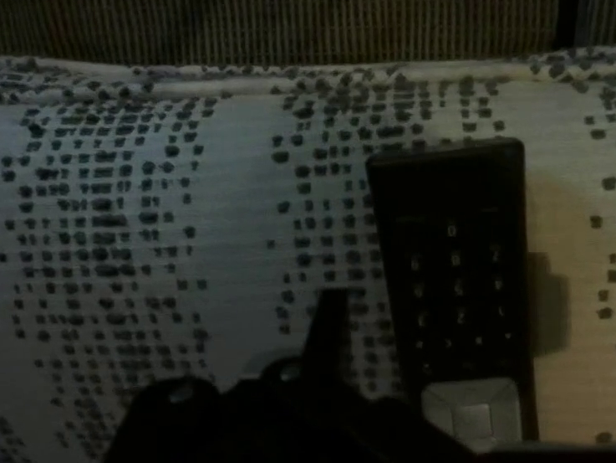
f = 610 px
What is the Euclidean distance between the point at (198, 46) and the black remote at pixel (453, 290), in mm?

~273 millimeters

Can you measure the point at (50, 136) to the point at (321, 91), in mm?

Around 119 millimeters.

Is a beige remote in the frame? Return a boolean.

false

